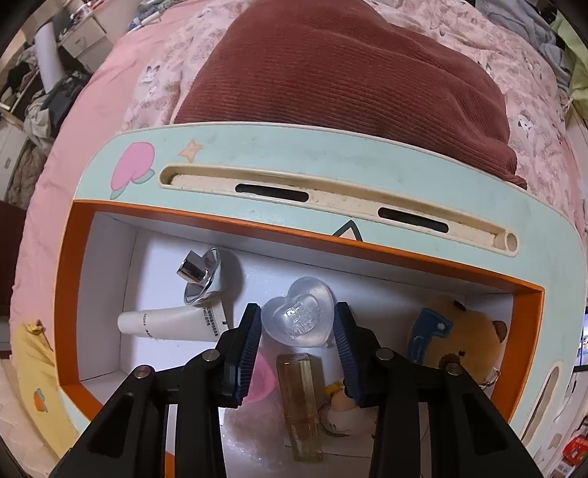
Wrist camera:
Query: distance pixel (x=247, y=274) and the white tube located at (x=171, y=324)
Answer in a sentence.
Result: They're about 61 mm apart.
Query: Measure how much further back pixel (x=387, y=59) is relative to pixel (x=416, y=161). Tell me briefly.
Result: 21 mm more distance.
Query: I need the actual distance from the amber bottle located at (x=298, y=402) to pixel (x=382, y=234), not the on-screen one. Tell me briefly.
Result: Straight line: 99 mm.
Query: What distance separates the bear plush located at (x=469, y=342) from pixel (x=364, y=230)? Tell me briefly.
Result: 80 mm or so.
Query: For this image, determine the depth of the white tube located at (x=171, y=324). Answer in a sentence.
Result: It's about 125 mm away.
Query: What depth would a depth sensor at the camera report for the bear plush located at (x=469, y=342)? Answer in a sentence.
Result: I'd estimate 82 mm.
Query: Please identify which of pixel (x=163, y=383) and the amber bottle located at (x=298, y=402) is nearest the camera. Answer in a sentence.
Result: Pixel (x=163, y=383) is in front.
